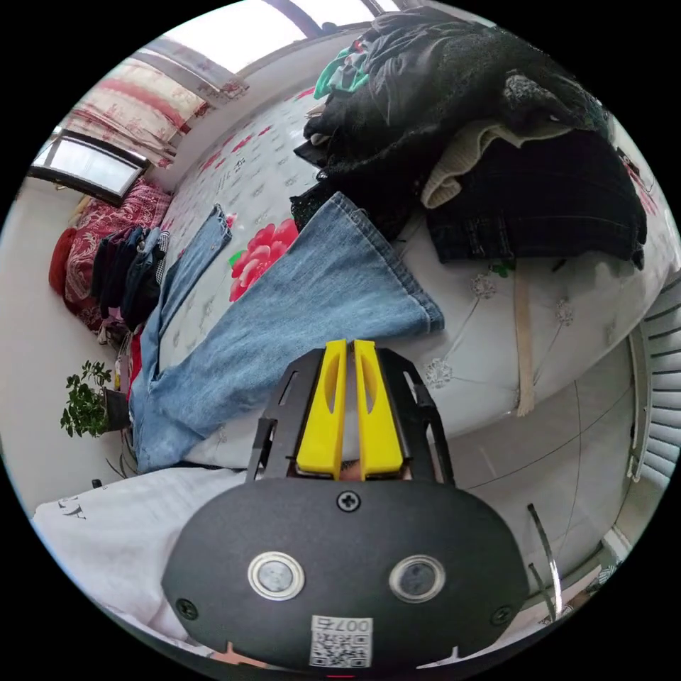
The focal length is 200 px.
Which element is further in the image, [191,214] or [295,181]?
[191,214]

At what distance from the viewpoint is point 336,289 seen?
25.5 centimetres

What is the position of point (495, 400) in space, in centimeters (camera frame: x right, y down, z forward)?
(17.3, 6.0, 18.2)

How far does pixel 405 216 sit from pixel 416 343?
16.4cm

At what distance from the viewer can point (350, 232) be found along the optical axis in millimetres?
243

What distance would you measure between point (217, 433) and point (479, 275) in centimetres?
52.5

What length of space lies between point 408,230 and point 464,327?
150 millimetres

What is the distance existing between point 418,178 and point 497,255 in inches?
4.84

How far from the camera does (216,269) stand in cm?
41.6

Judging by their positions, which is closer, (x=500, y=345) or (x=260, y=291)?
(x=500, y=345)

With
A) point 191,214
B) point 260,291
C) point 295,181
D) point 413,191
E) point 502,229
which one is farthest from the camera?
point 191,214

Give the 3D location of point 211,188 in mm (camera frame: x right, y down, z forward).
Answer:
(-590, -708, 602)

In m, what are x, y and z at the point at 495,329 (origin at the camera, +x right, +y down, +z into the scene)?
(0.173, -0.020, 0.187)

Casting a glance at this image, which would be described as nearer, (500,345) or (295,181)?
(500,345)

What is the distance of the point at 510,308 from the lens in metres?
0.182

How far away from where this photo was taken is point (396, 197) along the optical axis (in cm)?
19.7

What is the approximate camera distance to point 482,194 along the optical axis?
14.7 cm

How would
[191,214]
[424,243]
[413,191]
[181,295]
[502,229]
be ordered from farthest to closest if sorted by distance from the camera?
[191,214]
[181,295]
[424,243]
[413,191]
[502,229]

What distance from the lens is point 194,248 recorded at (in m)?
0.504

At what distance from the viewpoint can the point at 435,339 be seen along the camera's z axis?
212 millimetres

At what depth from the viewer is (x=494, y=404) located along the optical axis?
0.183 meters

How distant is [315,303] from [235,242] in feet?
1.065

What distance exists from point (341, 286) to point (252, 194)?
1.481ft
